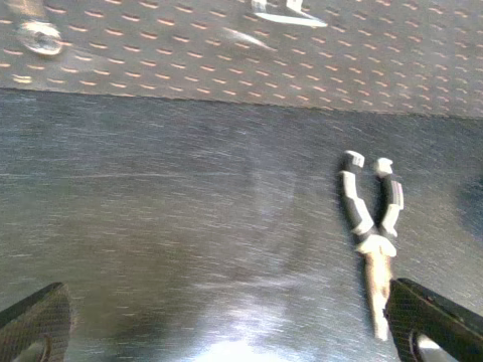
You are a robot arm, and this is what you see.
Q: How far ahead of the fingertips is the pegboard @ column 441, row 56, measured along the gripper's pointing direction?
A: 10.9 in
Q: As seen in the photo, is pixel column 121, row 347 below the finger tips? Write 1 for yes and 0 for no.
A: 1
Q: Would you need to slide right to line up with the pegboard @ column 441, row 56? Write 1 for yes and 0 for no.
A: 1
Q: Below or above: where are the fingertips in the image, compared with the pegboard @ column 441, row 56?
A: Below
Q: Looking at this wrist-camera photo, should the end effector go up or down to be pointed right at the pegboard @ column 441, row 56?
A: Up
